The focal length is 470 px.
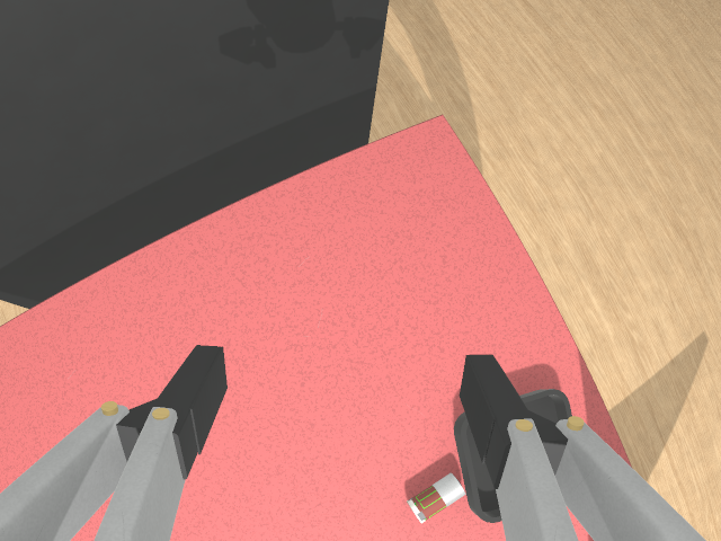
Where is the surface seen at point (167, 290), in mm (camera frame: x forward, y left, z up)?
(444, 195, -20)

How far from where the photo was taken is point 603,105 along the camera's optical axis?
153.6 centimetres

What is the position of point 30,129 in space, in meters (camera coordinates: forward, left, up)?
(0.397, 0.353, 0.152)

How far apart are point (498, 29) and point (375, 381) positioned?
5.375 feet

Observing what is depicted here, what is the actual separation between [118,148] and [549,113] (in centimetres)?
144.7

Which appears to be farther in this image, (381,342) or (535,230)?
(535,230)

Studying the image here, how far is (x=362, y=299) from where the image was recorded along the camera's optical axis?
1.487 ft

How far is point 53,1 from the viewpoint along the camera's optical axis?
0.286 meters

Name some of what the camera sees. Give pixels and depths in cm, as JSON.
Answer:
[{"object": "battery", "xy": [436, 497], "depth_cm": 38.6}]

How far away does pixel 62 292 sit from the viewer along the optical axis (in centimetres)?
43.5

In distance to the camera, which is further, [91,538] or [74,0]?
[91,538]

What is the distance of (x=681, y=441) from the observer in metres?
1.244

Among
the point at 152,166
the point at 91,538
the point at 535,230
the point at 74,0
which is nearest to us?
the point at 74,0

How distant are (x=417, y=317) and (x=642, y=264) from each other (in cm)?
130.2

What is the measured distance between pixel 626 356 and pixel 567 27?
4.340 ft

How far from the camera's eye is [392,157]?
493mm

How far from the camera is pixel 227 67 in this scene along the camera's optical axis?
48.9cm

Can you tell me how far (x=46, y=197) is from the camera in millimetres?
513
